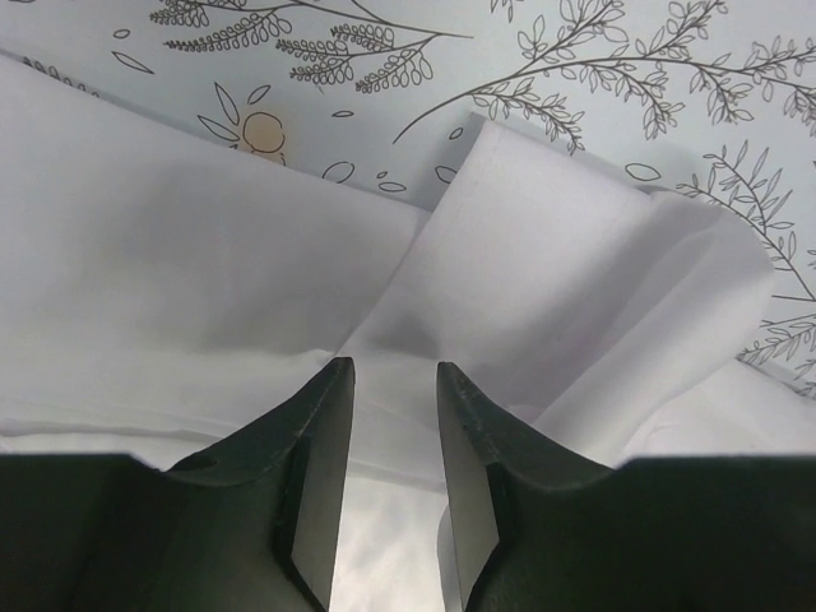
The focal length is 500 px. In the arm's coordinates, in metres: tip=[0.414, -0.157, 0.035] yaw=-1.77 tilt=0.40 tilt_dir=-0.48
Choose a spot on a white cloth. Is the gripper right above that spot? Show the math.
White cloth: at (185, 277)
Going straight down, the gripper lands at: (388, 341)
Error right in the picture ≈ -0.058 m
Error up in the picture ≈ 0.028 m
Picture right, in the arm's axes = (cos(yaw), sin(yaw)) = (cos(-1.77), sin(-1.77)) = (-0.198, -0.980)
Picture up, in the arm's axes = (-sin(yaw), cos(yaw)) = (0.980, -0.198)
Move = error right × picture right + error up × picture up = -0.058 × (-0.198, -0.980) + 0.028 × (0.980, -0.198) = (0.039, 0.051) m
New position = tip + move = (0.414, -0.157) + (0.039, 0.051) = (0.453, -0.106) m
Distance to move = √(0.039² + 0.051²) = 0.064 m
Lined up (within 0.02 m)? 0.064 ≥ 0.02, so no
